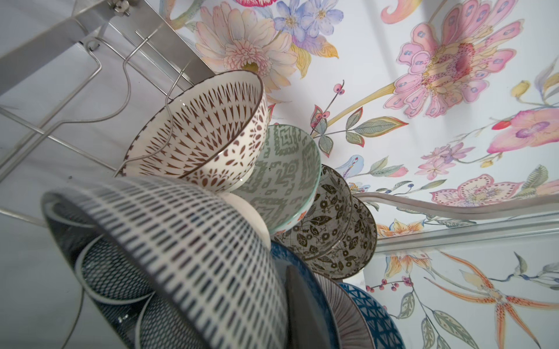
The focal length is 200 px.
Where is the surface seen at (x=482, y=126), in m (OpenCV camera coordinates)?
(0.347, -0.060, 0.321)

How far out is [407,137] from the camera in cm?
35.6

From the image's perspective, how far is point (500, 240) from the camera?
490 mm

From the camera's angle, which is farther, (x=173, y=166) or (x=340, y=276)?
(x=340, y=276)

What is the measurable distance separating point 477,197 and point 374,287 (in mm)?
362

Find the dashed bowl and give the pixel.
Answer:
(187, 241)

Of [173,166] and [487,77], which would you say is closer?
[173,166]

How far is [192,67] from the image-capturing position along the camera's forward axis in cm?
20.9

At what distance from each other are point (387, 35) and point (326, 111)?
122 millimetres

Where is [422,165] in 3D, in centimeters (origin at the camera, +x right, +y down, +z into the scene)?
(30.9, 0.0, 40.1)

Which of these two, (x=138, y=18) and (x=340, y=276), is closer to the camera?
(x=138, y=18)

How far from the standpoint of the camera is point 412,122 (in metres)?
0.33

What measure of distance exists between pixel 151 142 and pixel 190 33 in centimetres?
16.9

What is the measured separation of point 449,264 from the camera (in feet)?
1.74

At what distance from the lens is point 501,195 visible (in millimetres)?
429

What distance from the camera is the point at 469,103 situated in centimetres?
29.7

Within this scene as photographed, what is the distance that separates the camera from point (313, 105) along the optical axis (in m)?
0.32

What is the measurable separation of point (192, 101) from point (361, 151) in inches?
13.09

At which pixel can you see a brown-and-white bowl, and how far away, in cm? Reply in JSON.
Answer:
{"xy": [205, 133], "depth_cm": 18.8}
